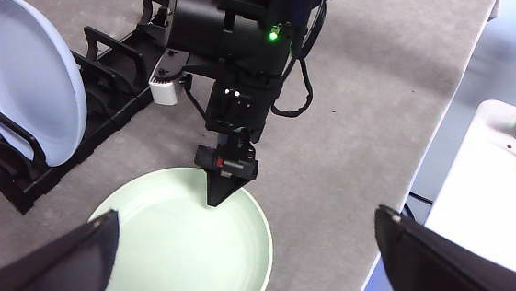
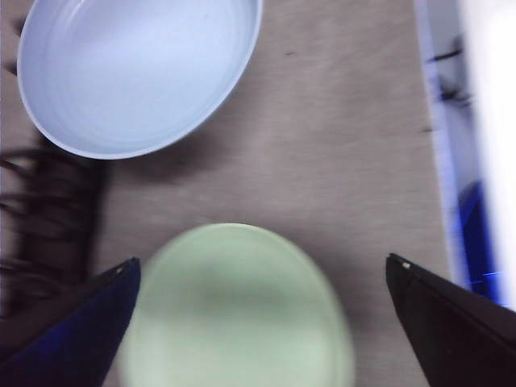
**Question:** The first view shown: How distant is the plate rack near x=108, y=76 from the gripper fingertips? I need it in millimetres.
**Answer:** 441

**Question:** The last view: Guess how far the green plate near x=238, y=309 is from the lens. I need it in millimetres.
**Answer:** 319

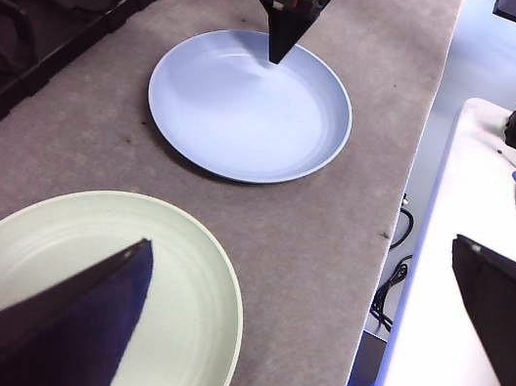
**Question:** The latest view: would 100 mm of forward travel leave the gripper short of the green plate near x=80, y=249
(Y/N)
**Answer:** Y

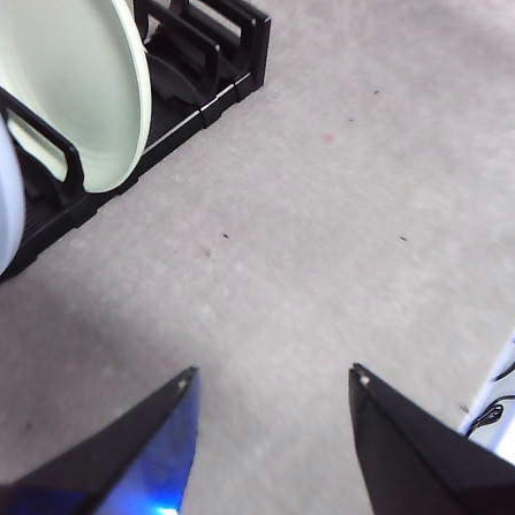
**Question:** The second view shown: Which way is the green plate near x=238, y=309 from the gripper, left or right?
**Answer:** left

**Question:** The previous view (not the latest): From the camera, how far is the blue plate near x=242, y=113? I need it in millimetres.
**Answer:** 454

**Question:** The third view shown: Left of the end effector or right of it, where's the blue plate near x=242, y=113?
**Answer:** left

